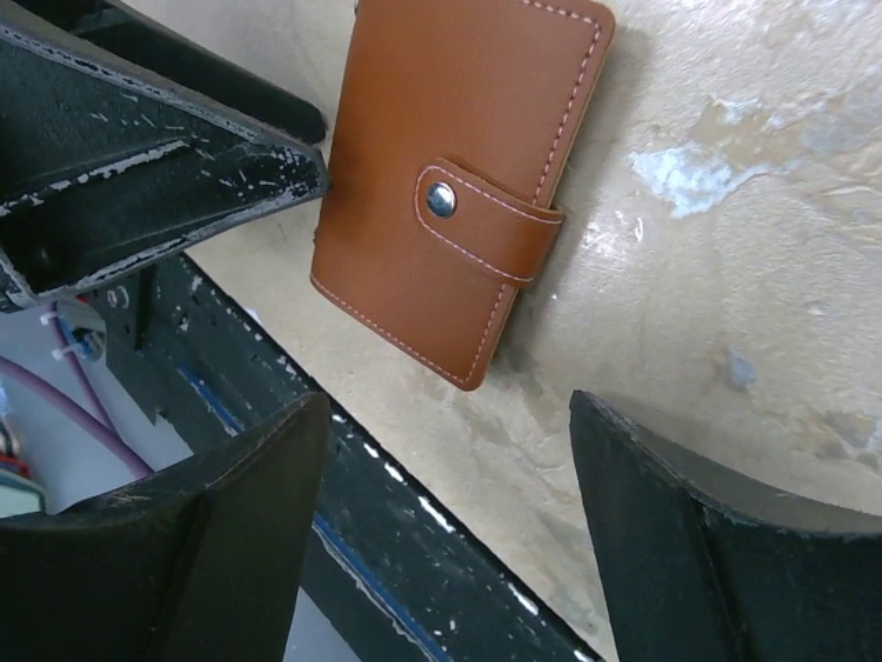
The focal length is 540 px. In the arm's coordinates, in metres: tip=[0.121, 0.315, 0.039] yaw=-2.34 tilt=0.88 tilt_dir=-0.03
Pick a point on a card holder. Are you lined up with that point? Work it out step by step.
Card holder: at (463, 102)
Where the gripper would land, going straight down: (478, 389)
Gap right in the picture ≈ -0.002 m
Gap up in the picture ≈ 0.079 m
Picture right, in the arm's axes = (cos(yaw), sin(yaw)) = (cos(-2.34), sin(-2.34)) = (-0.696, -0.718)
Picture up, in the arm's axes = (-sin(yaw), cos(yaw)) = (0.718, -0.696)
Move = gap right * picture right + gap up * picture up = -0.002 * (-0.696, -0.718) + 0.079 * (0.718, -0.696) = (0.058, -0.054) m
Target = tip + move = (0.121, 0.315) + (0.058, -0.054) = (0.179, 0.261) m
Distance to move = sqrt(0.058^2 + (-0.054)^2) = 0.079 m
Lined up (within 0.02 m)? 0.079 >= 0.02, so no
